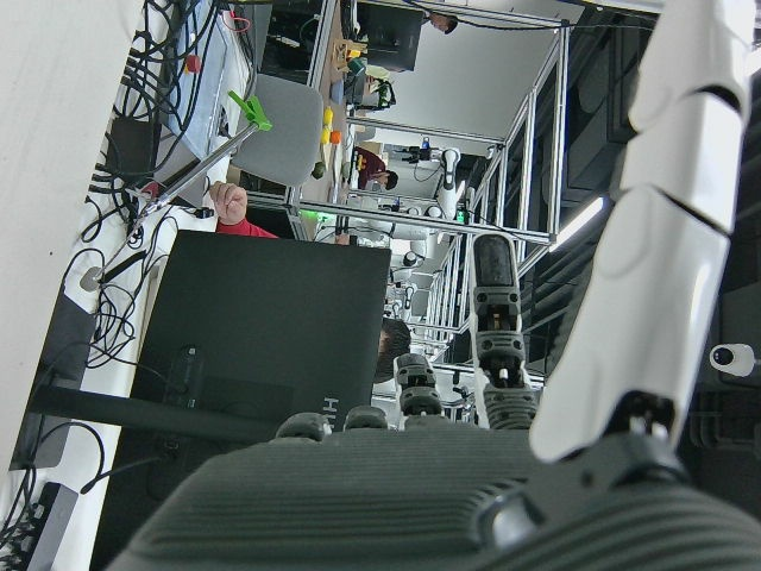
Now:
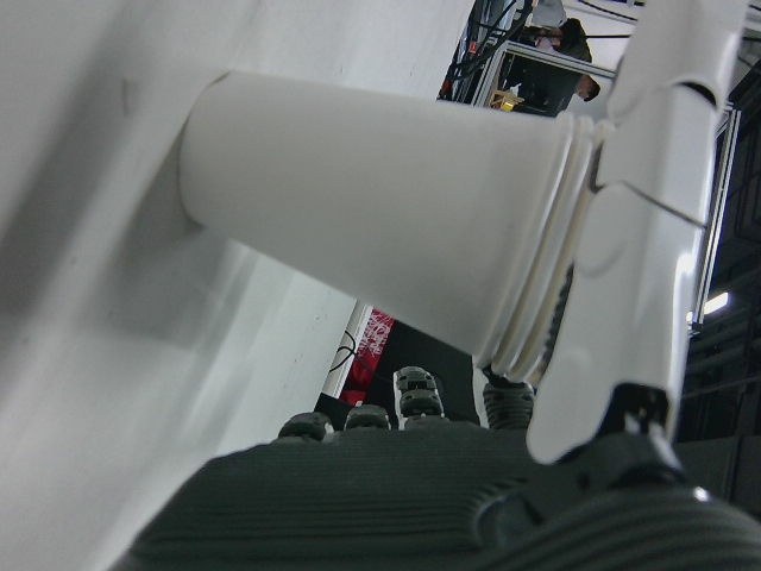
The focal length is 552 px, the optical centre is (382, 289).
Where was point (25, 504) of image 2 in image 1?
out of view
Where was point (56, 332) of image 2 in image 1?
out of view
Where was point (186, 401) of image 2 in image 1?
out of view
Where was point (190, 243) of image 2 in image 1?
out of view
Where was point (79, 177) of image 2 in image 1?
out of view
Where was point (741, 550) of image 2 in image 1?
on the gripper
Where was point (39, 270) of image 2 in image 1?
out of view
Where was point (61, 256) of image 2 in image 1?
out of view
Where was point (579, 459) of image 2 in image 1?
on the gripper
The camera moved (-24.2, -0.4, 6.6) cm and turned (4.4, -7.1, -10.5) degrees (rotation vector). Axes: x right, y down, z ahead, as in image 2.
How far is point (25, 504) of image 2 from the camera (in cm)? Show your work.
In image 1: out of view, so can't triangulate
Depth by eye ≈ 15.1 cm
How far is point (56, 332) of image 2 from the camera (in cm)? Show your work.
In image 1: out of view, so can't triangulate
Depth by eye ≈ 14.1 cm
